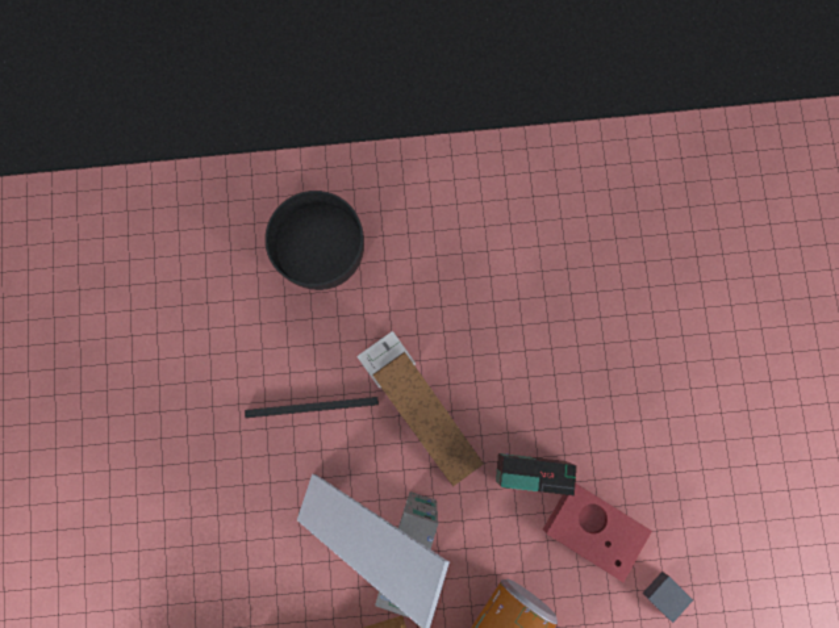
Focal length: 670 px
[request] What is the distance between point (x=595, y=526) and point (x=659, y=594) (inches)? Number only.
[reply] 3.5
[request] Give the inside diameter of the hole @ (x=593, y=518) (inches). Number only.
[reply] 1.2
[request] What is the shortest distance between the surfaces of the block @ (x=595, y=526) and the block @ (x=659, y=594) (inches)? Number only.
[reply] 1.2
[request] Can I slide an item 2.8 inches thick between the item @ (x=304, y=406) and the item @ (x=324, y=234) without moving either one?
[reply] yes
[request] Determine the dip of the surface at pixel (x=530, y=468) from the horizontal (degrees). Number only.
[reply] 1
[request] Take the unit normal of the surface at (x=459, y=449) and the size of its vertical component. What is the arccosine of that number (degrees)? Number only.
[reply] 18
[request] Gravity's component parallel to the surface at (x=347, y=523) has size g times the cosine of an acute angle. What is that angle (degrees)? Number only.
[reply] 34
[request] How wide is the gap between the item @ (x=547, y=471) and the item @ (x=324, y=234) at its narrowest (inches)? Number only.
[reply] 9.8
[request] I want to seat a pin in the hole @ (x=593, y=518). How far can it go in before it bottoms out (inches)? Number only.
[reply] 0.4
